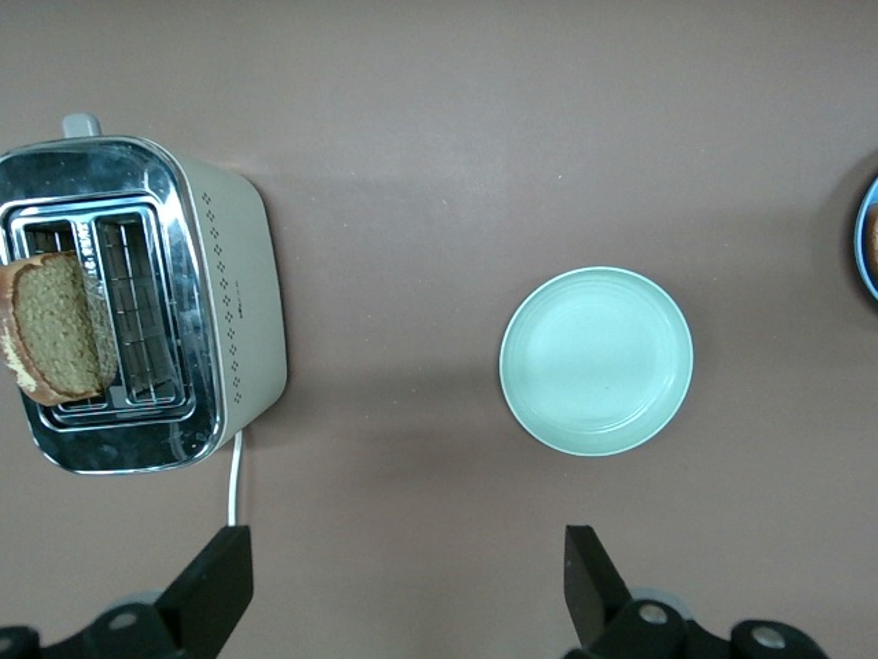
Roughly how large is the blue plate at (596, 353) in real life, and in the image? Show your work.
Real span: about 19.9 cm
Edges: (500, 361), (692, 361)
Span in the image = 692 - 500 = 192 px
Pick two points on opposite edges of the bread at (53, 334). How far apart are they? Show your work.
Real span: about 10.3 cm
Edges: (37, 255), (68, 402)
Span in the image = sqrt((68 - 37)^2 + (402 - 255)^2) = 150 px
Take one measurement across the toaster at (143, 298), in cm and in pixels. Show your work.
Real span: about 24.1 cm
Edges: (118, 136), (170, 467)
Span in the image = sqrt((170 - 118)^2 + (467 - 136)^2) = 335 px
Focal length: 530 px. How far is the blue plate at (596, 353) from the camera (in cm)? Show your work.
Distance from the camera = focal length * real span / span in the image = 530 * 19.9 / 192 = 54.9 cm
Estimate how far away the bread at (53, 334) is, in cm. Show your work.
Distance from the camera = focal length * real span / span in the image = 530 * 10.3 / 150 = 36.4 cm
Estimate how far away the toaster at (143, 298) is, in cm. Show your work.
Distance from the camera = focal length * real span / span in the image = 530 * 24.1 / 335 = 38.1 cm
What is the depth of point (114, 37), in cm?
52.7
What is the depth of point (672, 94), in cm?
52.7
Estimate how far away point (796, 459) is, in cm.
58.1
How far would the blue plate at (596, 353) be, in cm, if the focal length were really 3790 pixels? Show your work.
Distance from the camera = focal length * real span / span in the image = 3790 * 19.9 / 192 = 392.8 cm
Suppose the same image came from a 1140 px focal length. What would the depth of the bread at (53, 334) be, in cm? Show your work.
Distance from the camera = focal length * real span / span in the image = 1140 * 10.3 / 150 = 78.3 cm
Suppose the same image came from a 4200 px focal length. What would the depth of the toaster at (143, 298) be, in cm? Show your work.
Distance from the camera = focal length * real span / span in the image = 4200 * 24.1 / 335 = 302.1 cm
